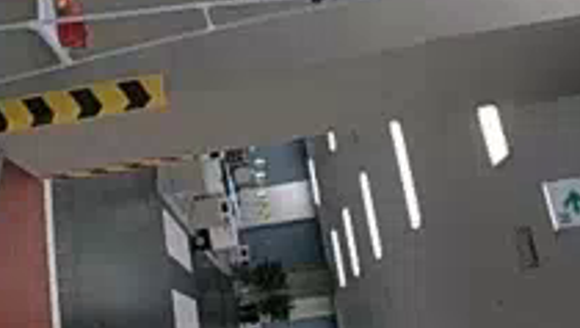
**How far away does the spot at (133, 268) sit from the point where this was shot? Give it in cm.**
490.7

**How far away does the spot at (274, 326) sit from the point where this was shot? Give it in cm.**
1212.4

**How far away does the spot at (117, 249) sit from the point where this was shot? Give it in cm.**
444.5

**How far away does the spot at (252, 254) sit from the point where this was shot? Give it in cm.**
1208.9

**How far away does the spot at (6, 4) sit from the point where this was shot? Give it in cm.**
227.2

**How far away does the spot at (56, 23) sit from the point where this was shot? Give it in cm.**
186.5

